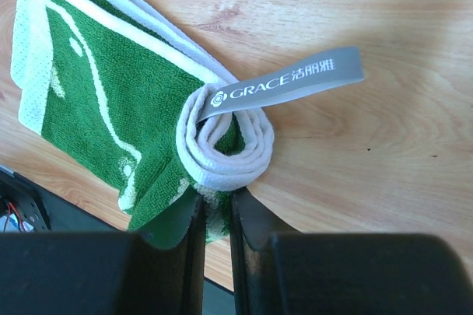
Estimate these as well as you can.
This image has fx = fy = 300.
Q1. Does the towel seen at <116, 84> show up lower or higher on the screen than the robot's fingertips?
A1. higher

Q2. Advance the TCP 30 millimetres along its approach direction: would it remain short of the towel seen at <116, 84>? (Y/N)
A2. Y

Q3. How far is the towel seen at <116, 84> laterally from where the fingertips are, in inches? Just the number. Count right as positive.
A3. -2.2

